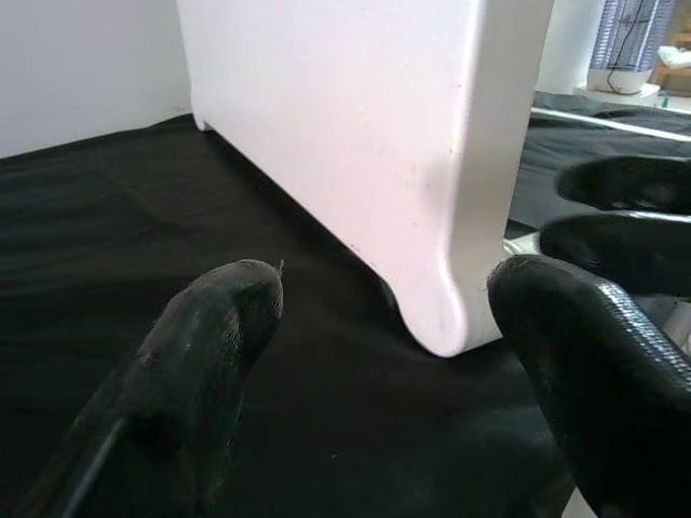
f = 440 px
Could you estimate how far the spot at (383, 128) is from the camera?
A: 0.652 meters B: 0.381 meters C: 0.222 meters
C
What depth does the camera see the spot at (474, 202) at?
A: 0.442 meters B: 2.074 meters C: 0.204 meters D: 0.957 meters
C
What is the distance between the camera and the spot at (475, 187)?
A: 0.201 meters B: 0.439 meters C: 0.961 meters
A
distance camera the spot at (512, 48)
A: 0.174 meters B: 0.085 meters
A
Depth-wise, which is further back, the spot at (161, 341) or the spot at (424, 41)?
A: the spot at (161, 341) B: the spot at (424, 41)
B
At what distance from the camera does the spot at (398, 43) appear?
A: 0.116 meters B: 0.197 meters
B
